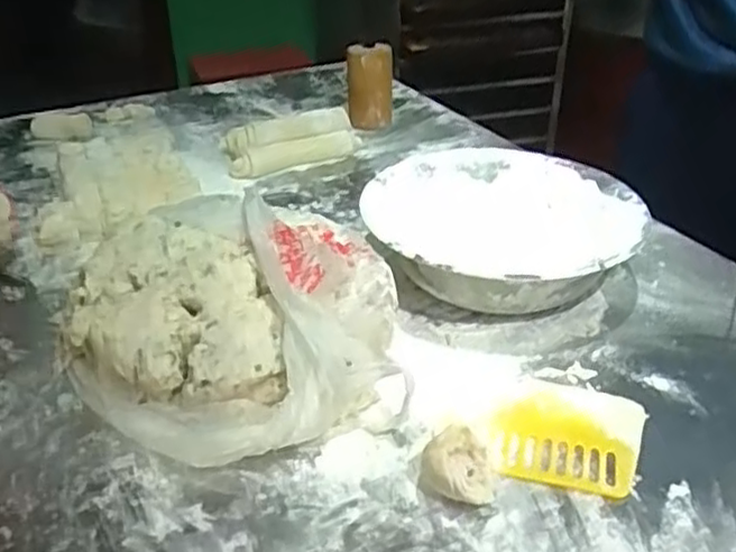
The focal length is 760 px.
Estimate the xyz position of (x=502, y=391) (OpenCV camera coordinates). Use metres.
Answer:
(0.115, 0.099, 0.652)

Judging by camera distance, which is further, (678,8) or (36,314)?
(678,8)

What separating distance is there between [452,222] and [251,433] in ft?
1.406

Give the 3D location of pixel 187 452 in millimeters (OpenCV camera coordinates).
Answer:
(-139, 137, 580)

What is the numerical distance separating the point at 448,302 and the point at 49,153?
2.341 feet

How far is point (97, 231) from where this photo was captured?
2.858ft

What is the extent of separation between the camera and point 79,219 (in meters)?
0.879

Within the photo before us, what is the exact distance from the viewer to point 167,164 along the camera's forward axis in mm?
1028

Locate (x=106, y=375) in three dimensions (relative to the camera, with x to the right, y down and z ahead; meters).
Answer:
(-0.220, 0.083, 0.629)

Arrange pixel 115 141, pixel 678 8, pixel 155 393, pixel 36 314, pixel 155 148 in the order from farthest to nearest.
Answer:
pixel 115 141 > pixel 155 148 > pixel 678 8 > pixel 36 314 > pixel 155 393

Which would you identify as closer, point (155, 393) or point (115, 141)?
point (155, 393)

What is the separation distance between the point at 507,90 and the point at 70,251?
1.430 metres

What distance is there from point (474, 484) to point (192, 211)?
1.266 ft

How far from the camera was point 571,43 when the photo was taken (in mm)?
1985

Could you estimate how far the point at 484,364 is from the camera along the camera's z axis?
688 mm

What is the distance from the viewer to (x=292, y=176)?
3.560ft

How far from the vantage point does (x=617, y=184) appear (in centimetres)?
82.3

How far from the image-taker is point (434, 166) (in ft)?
2.952

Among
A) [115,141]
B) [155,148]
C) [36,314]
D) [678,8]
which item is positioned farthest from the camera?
[115,141]

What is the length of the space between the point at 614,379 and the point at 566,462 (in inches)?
4.71

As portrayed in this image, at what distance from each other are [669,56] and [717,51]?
0.059m

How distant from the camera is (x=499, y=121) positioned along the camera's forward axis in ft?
6.734
